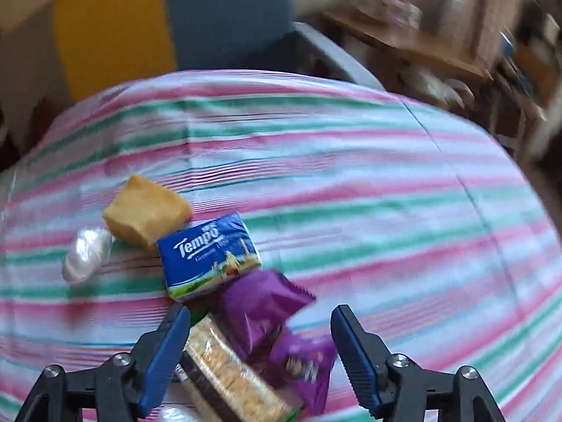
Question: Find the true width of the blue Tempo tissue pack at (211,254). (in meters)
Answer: About 0.073 meters

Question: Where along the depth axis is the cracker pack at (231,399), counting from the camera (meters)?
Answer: About 0.140 meters

